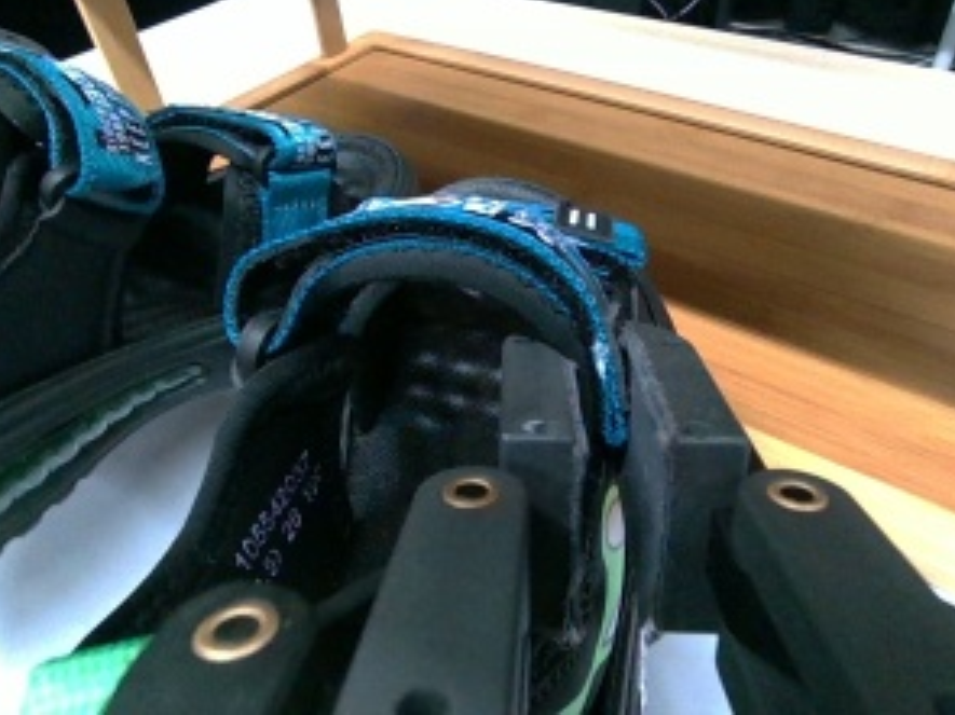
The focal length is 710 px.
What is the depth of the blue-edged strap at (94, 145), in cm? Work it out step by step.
Actual size ≈ 4.8 cm
Opposite edges: (3, 44), (152, 209)
Apparent size = sqrt((152 - 3)^2 + (209 - 44)^2) = 222 px
Distance from the camera = focal length * actual size / apparent size = 710 * 4.8 / 222 = 15.4 cm
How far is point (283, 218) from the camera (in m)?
0.184
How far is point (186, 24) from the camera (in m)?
0.554
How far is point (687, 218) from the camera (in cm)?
31.6
